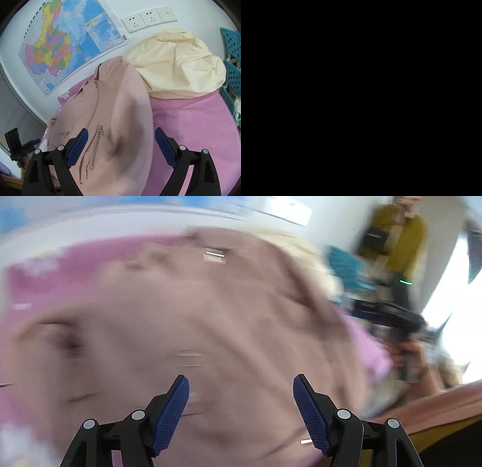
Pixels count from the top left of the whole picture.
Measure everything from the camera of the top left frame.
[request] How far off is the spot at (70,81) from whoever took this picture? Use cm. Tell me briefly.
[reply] I'd say 58.5 centimeters.
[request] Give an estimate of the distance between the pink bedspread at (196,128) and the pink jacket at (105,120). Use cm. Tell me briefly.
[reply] It's about 24.0 centimeters.
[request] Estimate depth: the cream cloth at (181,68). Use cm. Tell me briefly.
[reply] The cream cloth at (181,68) sits about 18.1 centimeters away.
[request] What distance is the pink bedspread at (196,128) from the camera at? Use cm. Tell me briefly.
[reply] That's 13.6 centimeters.
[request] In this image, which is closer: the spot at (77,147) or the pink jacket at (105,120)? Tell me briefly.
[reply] The spot at (77,147), it seems.
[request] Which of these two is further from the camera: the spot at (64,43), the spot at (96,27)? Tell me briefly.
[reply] The spot at (64,43).
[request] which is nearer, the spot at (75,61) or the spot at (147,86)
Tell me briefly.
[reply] The spot at (147,86) is closer.
